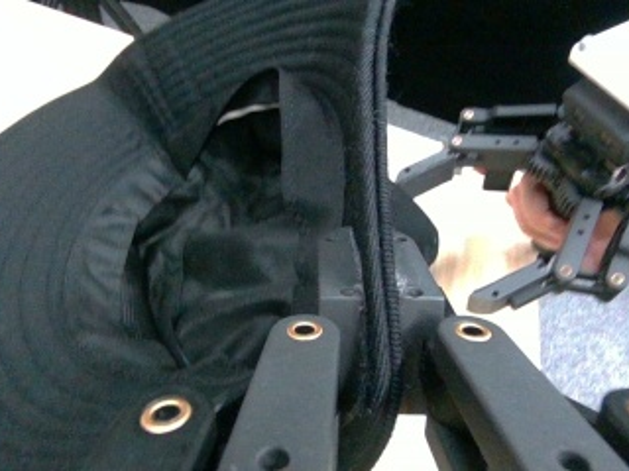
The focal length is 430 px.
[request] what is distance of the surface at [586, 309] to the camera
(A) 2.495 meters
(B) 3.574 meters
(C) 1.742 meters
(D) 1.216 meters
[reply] D
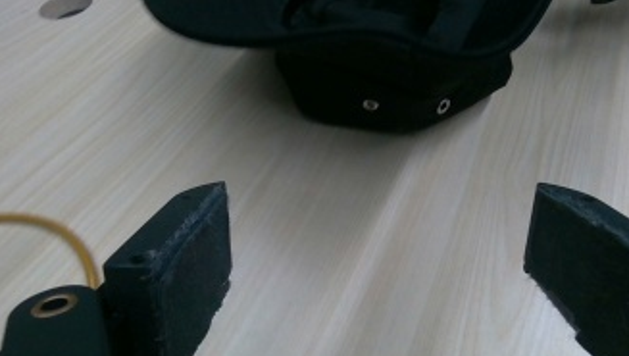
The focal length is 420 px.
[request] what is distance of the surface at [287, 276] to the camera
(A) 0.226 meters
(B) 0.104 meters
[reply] A
